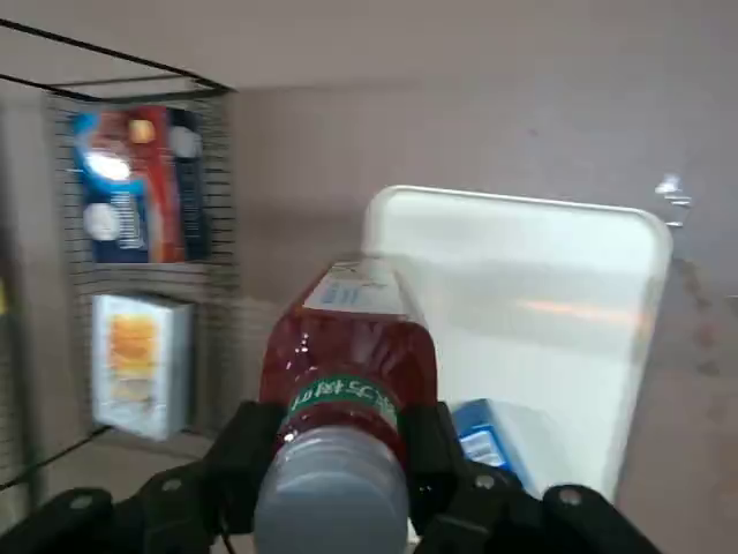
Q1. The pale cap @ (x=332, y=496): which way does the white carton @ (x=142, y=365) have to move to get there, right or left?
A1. right

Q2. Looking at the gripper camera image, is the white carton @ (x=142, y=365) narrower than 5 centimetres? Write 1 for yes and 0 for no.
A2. 0

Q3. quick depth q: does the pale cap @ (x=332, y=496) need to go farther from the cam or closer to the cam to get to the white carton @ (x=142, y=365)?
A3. farther

